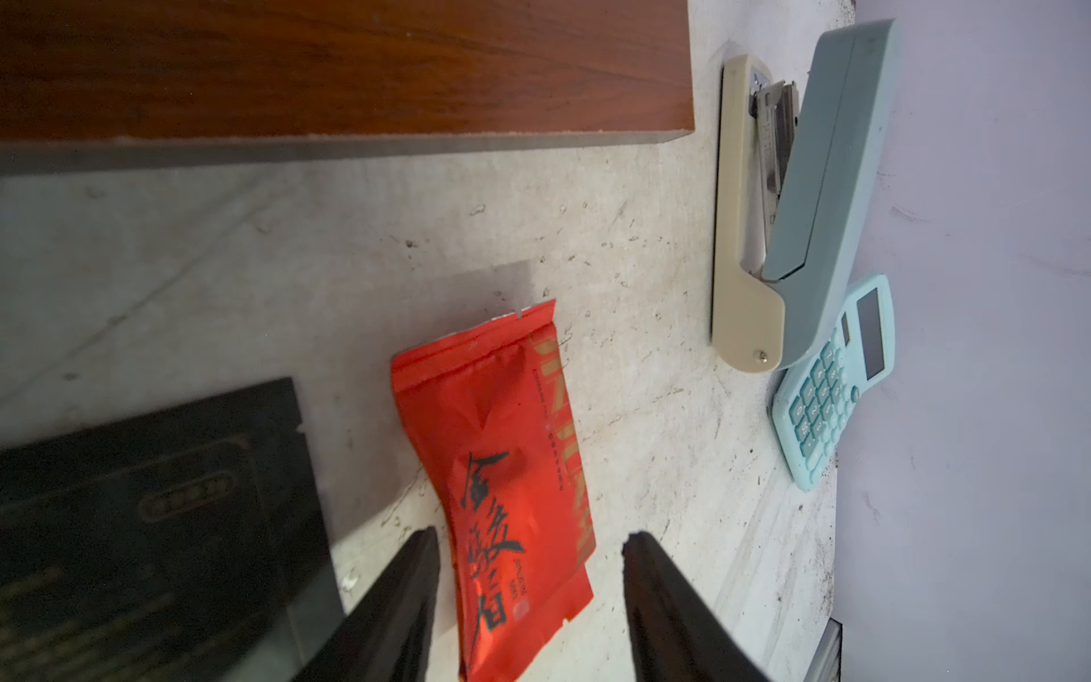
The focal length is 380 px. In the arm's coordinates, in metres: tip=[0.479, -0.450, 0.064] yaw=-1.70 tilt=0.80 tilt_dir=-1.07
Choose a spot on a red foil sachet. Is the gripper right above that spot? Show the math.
Red foil sachet: at (500, 461)
Where the gripper would land: (504, 529)
Gap right in the image ≈ 0.001 m
Gap up in the image ≈ 0.017 m
Image right, in the arm's axes = (cos(yaw), sin(yaw)) = (cos(-1.70), sin(-1.70)) = (-0.129, -0.992)
Image up, in the arm's axes = (-sin(yaw), cos(yaw)) = (0.992, -0.129)
Move = gap right * image right + gap up * image up = 0.001 * (-0.129, -0.992) + 0.017 * (0.992, -0.129) = (0.017, -0.003) m
Target = tip + move = (0.479, -0.450) + (0.017, -0.003) = (0.496, -0.453) m
Length of the move = sqrt(0.017^2 + (-0.003)^2) = 0.017 m
Lined up (within 0.02 m)? 0.017 < 0.02, so yes
